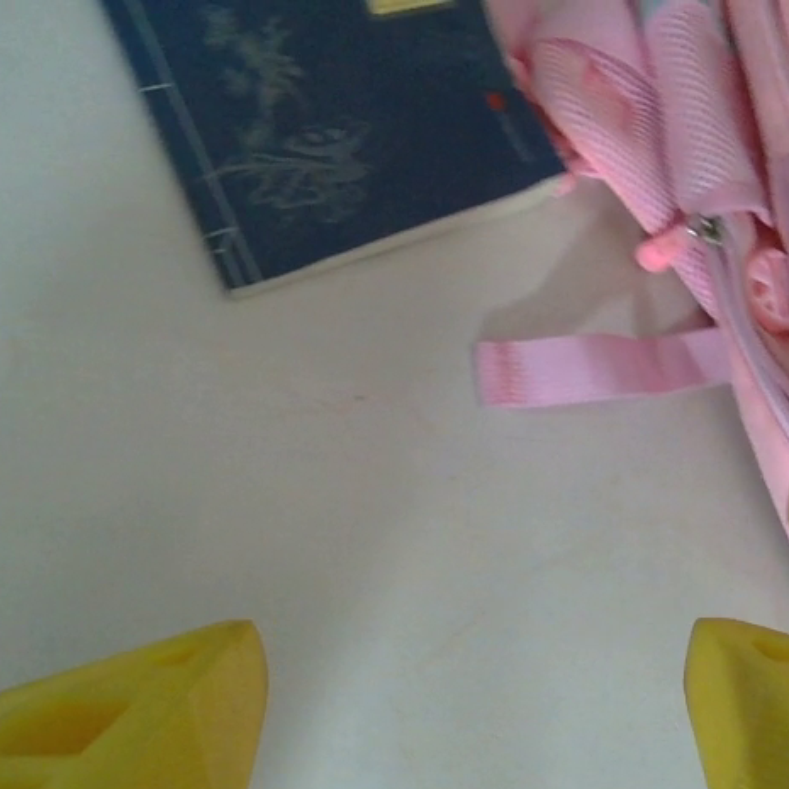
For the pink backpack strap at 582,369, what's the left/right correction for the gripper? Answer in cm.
right 4.4 cm

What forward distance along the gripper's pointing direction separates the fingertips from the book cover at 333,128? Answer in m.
0.180 m

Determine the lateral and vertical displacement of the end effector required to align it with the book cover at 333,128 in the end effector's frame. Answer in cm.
left 4.9 cm, then up 5.5 cm

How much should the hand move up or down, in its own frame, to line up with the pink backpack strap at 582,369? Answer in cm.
down 3.6 cm

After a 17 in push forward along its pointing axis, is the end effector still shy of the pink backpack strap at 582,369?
no

